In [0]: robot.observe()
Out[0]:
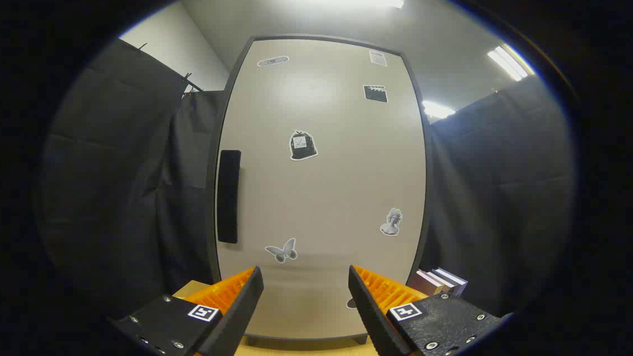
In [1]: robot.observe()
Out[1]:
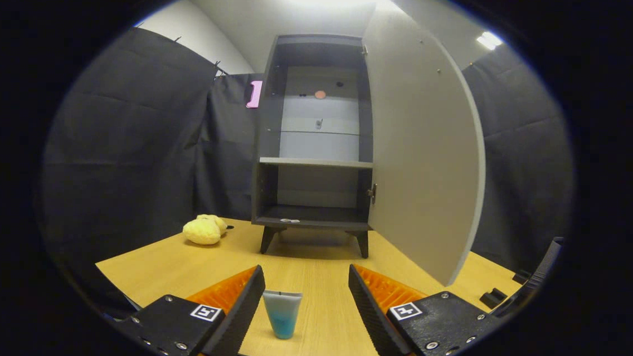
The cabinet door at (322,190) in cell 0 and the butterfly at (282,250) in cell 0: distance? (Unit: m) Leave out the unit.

0.12

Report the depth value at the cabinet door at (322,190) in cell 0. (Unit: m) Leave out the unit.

0.26

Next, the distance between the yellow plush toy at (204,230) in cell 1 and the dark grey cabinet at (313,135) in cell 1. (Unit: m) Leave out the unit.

0.60

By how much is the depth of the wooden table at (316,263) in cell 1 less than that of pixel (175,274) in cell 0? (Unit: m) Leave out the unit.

0.30

